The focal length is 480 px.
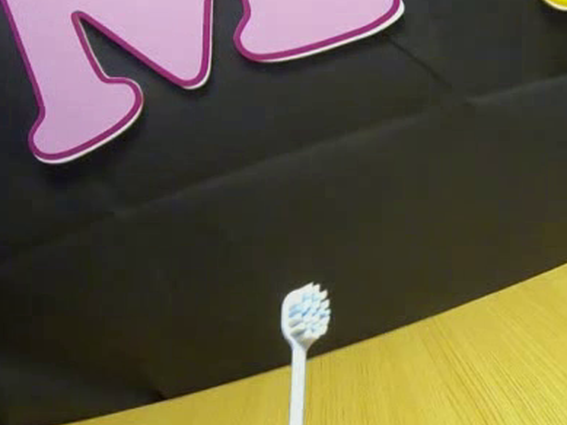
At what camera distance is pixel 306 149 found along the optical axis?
0.402 m

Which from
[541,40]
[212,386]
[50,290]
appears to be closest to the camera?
[541,40]

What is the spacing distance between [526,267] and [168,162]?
37.5 centimetres

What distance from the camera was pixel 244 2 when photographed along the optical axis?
35.9 cm

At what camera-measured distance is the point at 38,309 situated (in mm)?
456

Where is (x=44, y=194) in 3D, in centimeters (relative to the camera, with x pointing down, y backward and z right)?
(-2.6, -40.8, -22.7)

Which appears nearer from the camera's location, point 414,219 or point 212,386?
point 414,219

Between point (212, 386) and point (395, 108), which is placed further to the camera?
point (212, 386)

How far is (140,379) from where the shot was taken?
0.505 metres

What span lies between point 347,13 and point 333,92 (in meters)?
0.080

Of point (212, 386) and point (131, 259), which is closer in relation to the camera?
point (131, 259)

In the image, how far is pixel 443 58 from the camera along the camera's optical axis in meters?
0.376

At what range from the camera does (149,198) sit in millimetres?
414

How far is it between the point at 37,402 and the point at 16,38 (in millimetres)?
505

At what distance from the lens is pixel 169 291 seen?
45.2cm

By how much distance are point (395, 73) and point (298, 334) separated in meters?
0.299

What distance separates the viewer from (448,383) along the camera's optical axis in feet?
1.106

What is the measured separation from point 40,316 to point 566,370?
514mm

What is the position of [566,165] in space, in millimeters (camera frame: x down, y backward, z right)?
(-62, -405, 279)

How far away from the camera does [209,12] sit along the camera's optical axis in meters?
0.361

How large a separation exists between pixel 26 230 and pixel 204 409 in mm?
288

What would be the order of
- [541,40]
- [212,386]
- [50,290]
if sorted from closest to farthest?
1. [541,40]
2. [50,290]
3. [212,386]

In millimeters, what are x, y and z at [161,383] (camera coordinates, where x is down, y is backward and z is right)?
(227, -508, -147)
